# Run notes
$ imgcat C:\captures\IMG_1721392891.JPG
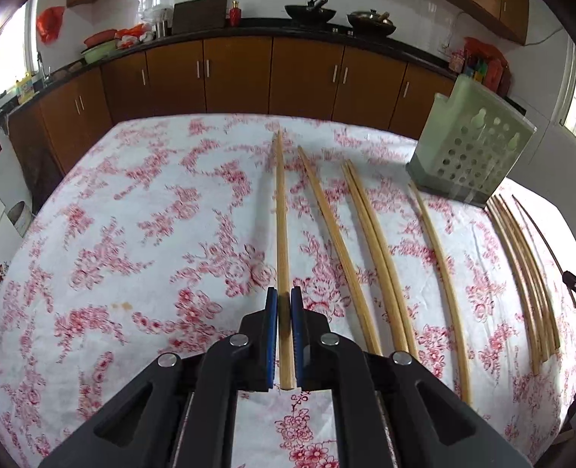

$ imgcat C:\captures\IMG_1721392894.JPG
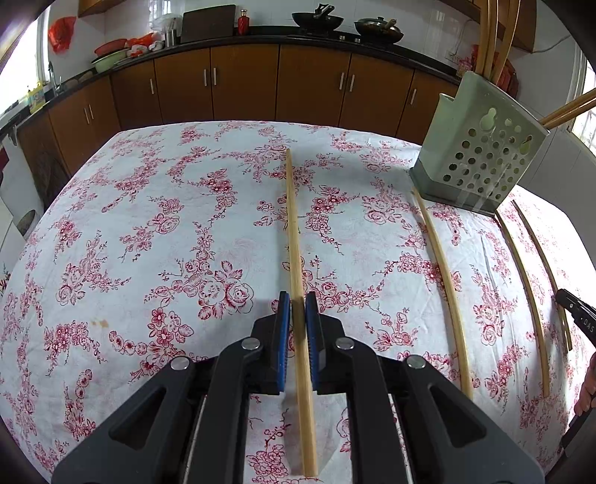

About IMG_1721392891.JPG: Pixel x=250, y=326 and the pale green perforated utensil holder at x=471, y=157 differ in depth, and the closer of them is pixel x=250, y=326.
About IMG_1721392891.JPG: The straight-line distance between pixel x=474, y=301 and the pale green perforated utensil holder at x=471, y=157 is 15.3 cm.
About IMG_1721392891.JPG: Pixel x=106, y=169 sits 20.7 cm from the camera.
